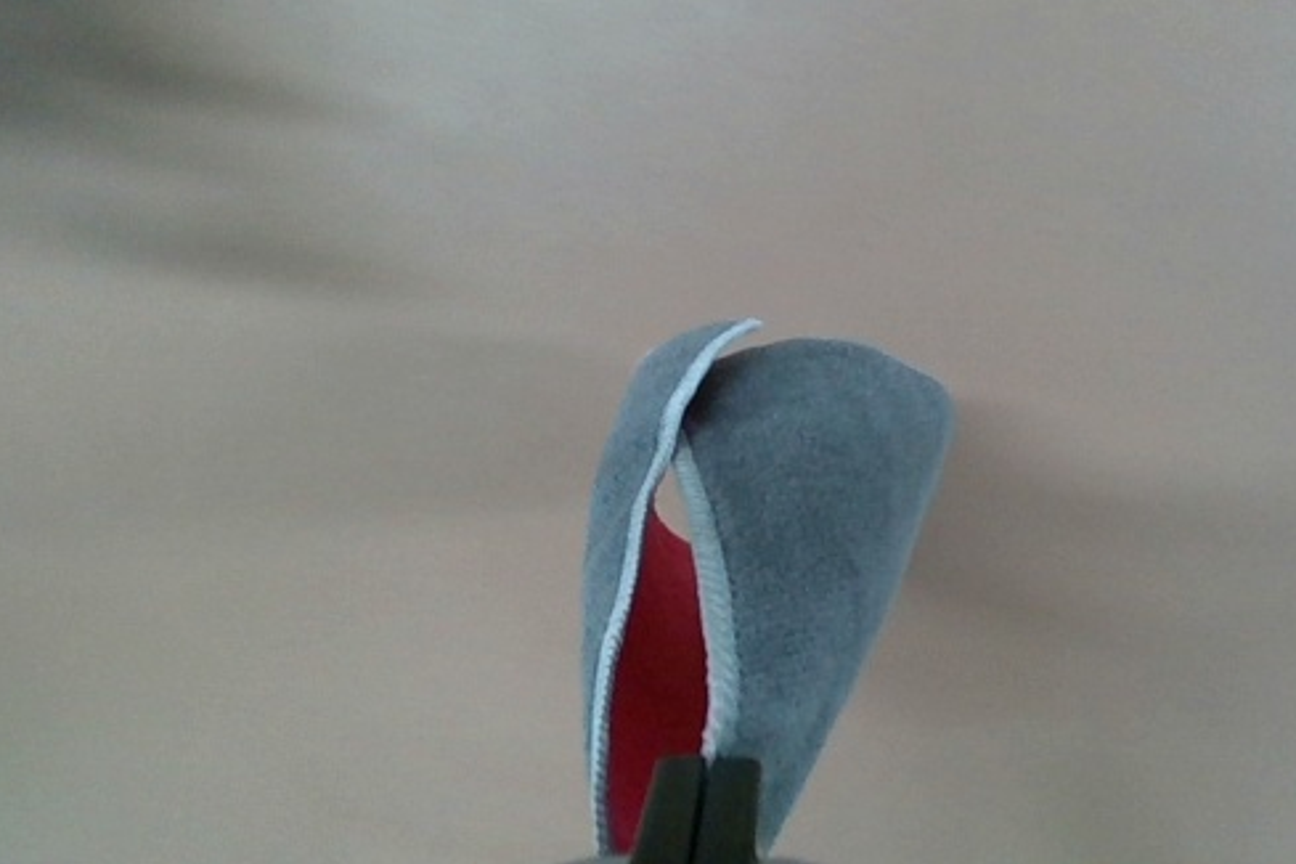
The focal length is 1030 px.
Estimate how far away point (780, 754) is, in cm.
16.9
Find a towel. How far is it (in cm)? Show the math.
Pixel: (788, 526)
Edges: (585, 546), (871, 651)
Size in the image = √((871 − 585)² + (651 − 546)²) = 305 px
True size ≈ 5.6 cm
Distance from the camera = focal length × true size / size in the image = 1030 × 5.6 / 305 = 18.9 cm
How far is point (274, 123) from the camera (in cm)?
51.0
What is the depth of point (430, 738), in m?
0.604
